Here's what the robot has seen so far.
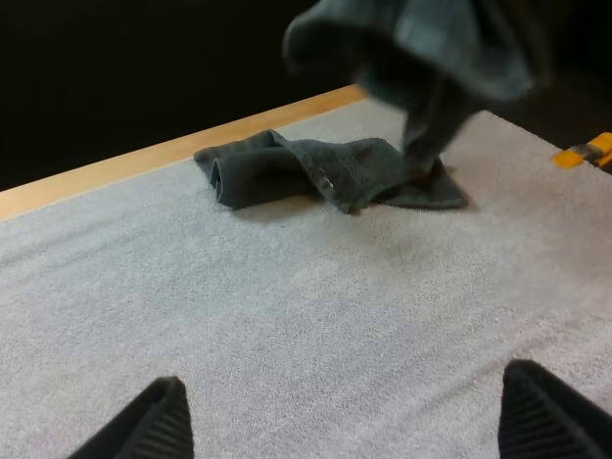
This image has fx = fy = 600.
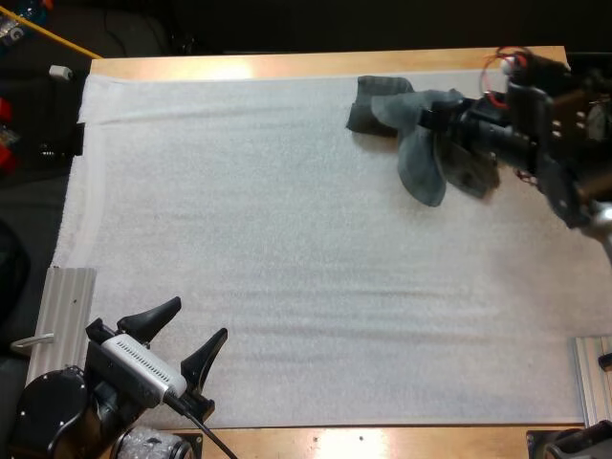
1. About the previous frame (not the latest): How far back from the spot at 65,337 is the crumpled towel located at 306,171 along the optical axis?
by 14.1cm
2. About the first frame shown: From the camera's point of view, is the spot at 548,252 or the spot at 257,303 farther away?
the spot at 548,252
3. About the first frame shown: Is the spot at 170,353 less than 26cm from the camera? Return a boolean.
false
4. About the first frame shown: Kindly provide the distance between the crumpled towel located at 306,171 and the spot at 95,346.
Just about 26.1cm.
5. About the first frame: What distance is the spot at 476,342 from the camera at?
Looks like 49.0cm.
